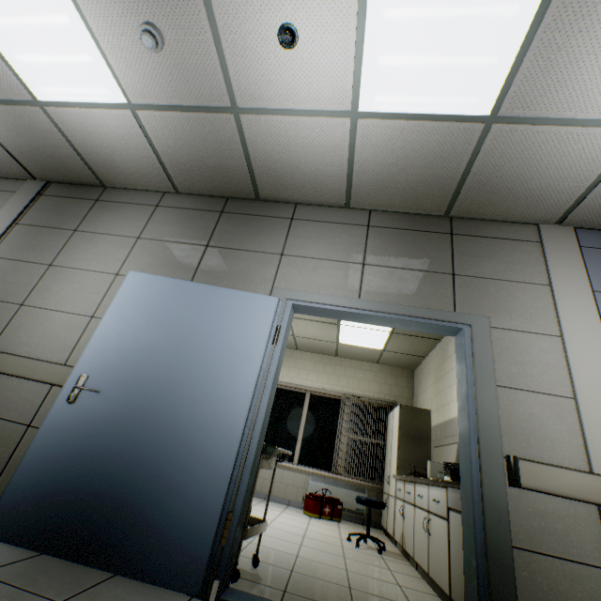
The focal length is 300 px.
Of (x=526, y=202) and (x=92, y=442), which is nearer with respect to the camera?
(x=92, y=442)

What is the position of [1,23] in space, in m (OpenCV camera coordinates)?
(-2.32, -2.14, 2.33)

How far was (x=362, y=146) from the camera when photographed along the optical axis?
2594 millimetres

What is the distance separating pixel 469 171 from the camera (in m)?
2.61

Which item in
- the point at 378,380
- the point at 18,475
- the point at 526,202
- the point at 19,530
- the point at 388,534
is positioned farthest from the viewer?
the point at 378,380

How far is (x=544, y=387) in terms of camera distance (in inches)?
87.9

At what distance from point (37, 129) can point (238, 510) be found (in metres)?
4.14

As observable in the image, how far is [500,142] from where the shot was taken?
7.68 feet

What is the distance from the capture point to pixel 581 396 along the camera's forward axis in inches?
84.7

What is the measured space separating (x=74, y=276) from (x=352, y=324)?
4302 mm

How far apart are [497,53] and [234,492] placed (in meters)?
3.32

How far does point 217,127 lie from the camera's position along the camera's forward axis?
272 centimetres

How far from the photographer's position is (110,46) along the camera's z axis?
7.57 feet

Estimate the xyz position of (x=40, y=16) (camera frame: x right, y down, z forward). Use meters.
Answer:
(-1.92, -2.10, 2.22)

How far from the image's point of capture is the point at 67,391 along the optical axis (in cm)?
228

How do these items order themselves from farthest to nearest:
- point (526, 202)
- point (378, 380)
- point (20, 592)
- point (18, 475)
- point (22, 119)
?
point (378, 380)
point (22, 119)
point (526, 202)
point (18, 475)
point (20, 592)

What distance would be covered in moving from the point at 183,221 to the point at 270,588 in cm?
338

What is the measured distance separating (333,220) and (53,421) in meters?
2.94

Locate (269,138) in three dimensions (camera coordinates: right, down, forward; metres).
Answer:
(-0.28, -1.46, 2.71)

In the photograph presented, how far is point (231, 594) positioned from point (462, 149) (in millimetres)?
3573

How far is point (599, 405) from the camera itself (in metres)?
2.12

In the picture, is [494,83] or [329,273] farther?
[329,273]
